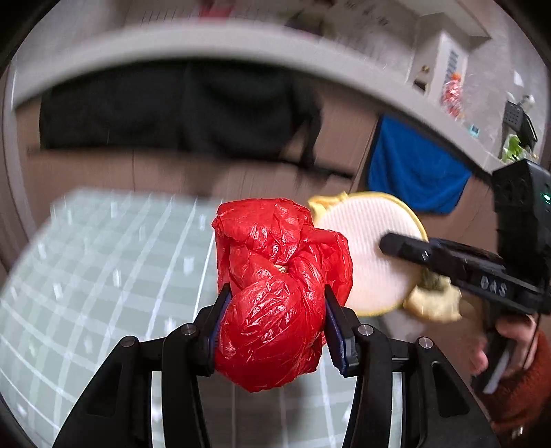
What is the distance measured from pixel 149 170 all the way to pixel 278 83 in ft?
0.94

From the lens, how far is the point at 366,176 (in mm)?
387

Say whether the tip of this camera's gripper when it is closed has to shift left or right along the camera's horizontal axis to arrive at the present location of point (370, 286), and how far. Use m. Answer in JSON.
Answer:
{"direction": "right", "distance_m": 0.082}

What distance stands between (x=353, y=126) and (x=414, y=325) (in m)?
0.39

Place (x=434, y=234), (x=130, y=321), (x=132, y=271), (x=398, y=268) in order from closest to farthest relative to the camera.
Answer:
1. (x=398, y=268)
2. (x=130, y=321)
3. (x=132, y=271)
4. (x=434, y=234)

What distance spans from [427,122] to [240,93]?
1.188 ft

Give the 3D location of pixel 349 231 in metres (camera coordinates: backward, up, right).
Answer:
(-0.169, 0.001, 0.061)

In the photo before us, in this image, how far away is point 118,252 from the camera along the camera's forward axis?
0.793 feet

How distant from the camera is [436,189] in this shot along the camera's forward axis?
0.41 metres

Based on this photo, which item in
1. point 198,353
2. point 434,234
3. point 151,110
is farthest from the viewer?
point 434,234

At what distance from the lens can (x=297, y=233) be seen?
0.11 meters

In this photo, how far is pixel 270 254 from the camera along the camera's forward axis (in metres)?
0.10

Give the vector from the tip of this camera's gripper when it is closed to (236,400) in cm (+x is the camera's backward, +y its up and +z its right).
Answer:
(-1.5, -11.7, -3.6)

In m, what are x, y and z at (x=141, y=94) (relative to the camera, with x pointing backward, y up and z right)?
(-0.246, 0.234, -0.230)

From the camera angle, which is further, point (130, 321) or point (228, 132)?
point (228, 132)

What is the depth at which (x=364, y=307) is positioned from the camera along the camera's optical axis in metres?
0.17

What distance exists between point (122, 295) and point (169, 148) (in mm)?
255

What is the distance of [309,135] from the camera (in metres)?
0.32

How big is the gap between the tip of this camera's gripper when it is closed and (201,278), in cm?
15.7

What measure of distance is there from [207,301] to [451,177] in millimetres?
597

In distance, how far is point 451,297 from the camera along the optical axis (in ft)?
1.03

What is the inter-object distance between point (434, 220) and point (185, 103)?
0.65 metres

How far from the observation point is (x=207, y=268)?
26.9 cm

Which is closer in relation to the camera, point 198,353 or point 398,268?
point 198,353

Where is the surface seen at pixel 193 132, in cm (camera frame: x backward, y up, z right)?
(-27.7, 15.1, -12.6)

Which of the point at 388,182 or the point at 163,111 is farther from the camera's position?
the point at 388,182

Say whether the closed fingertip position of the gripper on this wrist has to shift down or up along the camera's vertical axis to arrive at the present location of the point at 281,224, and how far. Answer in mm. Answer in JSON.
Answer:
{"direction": "up", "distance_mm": 39}
